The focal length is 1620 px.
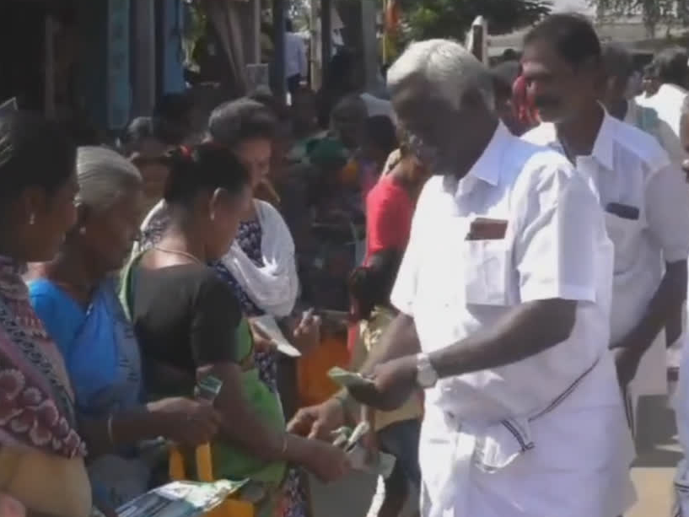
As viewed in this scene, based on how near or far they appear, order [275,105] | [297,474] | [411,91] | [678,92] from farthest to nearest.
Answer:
[275,105] > [678,92] > [297,474] > [411,91]

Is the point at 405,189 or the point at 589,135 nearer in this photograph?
the point at 589,135

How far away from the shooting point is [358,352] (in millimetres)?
5410

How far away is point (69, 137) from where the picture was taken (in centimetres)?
288

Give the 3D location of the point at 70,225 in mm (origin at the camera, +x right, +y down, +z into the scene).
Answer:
(-476, -57, 2804)

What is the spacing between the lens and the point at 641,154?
13.6 ft

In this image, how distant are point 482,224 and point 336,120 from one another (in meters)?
6.98

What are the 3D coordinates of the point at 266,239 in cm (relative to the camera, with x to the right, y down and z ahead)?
(-26, -6, 536)

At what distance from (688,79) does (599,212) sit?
7.60m

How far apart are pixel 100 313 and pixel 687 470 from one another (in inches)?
49.8

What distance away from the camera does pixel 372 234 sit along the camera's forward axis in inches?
235

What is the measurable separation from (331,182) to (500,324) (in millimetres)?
5900

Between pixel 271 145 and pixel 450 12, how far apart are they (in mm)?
27547

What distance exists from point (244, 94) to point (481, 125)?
9.37 meters

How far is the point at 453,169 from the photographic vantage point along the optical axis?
327 centimetres

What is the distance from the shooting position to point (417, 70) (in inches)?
126

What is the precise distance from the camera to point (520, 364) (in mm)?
3283

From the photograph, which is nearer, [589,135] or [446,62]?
[446,62]

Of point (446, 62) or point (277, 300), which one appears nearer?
point (446, 62)

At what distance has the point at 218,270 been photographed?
15.7 ft

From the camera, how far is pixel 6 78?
34.9 ft

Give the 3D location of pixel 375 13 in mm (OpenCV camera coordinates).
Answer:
(394, -3106, 20556)

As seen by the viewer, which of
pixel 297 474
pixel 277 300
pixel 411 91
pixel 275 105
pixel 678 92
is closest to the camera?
pixel 411 91
